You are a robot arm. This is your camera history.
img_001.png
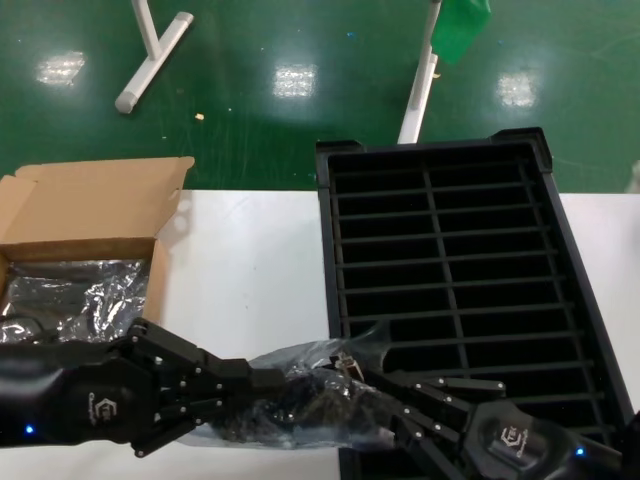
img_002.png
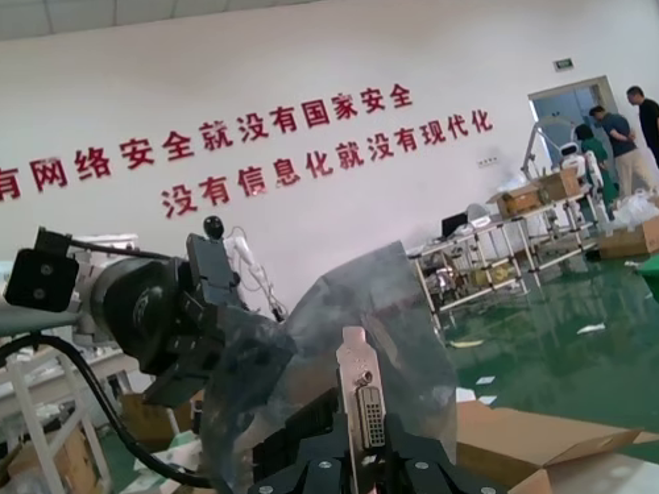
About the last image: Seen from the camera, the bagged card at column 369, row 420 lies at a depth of 0.15 m.
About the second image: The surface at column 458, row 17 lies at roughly 5.80 m from the camera.
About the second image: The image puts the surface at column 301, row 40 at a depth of 5.19 m.
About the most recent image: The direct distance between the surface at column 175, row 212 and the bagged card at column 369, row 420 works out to 4.76 m.
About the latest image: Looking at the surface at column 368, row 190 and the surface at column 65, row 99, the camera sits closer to the surface at column 65, row 99.
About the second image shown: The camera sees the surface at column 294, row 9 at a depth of 5.20 m.
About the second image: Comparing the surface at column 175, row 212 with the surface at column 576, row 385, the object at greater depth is the surface at column 175, row 212.
